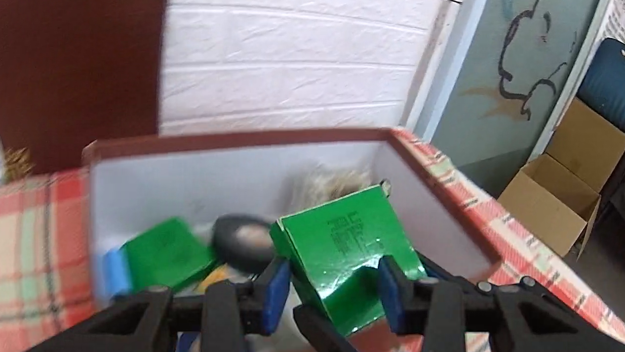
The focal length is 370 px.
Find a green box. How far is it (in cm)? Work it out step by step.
Location: (335, 243)
Edge pixels: (323, 204), (379, 317)
Apparent size = sqrt((379 - 323)**2 + (317 - 204)**2) = 126 px
Real size ~ 5.6 cm
Depth = focal length * real size / apparent size = 370 * 5.6 / 126 = 16.4 cm
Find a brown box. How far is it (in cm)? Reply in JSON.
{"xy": [582, 150], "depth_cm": 125.3}
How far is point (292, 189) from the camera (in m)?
0.357
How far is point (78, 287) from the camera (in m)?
0.245
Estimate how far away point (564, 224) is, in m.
1.001
